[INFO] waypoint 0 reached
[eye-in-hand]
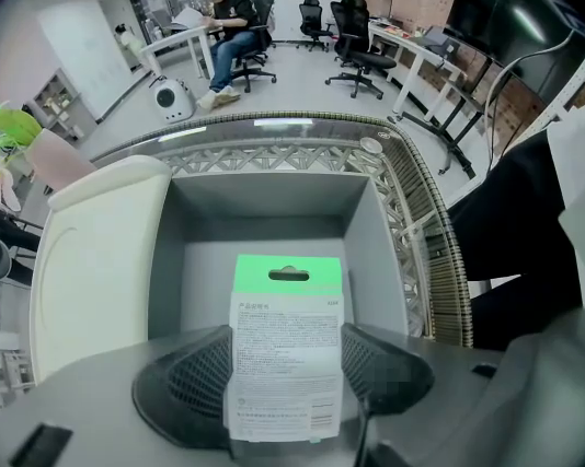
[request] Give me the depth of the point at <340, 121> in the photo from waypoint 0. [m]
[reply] From the look of it, the point at <340, 121> in the photo from waypoint 0 is 0.24 m from the camera.
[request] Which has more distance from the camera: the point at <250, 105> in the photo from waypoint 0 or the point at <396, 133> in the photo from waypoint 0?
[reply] Depth comparison of the point at <396, 133> in the photo from waypoint 0 and the point at <250, 105> in the photo from waypoint 0: the farther is the point at <250, 105> in the photo from waypoint 0.
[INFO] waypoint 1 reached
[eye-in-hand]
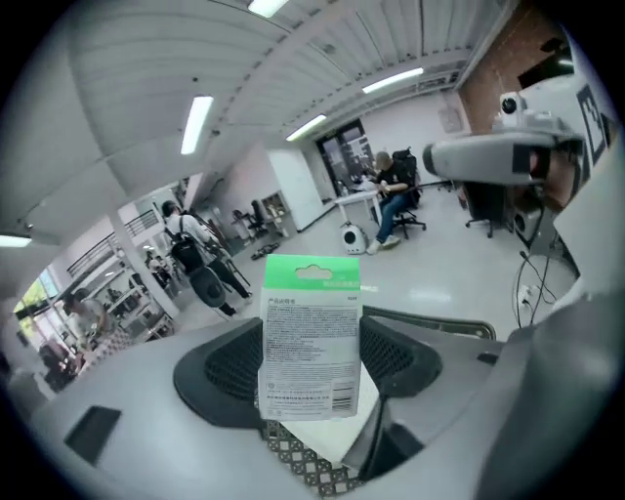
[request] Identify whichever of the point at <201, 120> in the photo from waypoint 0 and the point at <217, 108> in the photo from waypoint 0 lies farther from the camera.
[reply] Between the point at <217, 108> in the photo from waypoint 0 and the point at <201, 120> in the photo from waypoint 0, the one that lies farther from the camera is the point at <217, 108> in the photo from waypoint 0.
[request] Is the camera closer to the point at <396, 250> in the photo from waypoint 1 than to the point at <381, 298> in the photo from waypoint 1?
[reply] no
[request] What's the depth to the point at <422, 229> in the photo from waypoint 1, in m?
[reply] From the lens, the point at <422, 229> in the photo from waypoint 1 is about 1.95 m away.
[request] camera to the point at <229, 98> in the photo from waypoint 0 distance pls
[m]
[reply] From the lens, the point at <229, 98> in the photo from waypoint 0 is about 1.32 m away.
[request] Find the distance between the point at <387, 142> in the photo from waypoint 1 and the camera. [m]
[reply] The distance between the lens and the point at <387, 142> in the photo from waypoint 1 is 3.77 m.
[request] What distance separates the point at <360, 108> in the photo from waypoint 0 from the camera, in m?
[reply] From where the picture was taken, the point at <360, 108> in the photo from waypoint 0 is about 1.43 m away.
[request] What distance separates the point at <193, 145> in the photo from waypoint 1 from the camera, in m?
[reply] Measured from the camera, the point at <193, 145> in the photo from waypoint 1 is 1.64 m away.
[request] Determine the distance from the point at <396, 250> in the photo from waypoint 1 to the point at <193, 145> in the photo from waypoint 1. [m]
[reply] From the point at <396, 250> in the photo from waypoint 1 to the point at <193, 145> in the photo from waypoint 1 it is 3.38 m.
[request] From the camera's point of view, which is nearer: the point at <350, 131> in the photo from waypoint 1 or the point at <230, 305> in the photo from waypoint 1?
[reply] The point at <350, 131> in the photo from waypoint 1 and the point at <230, 305> in the photo from waypoint 1 differ in depth, and the closer of them is the point at <230, 305> in the photo from waypoint 1.
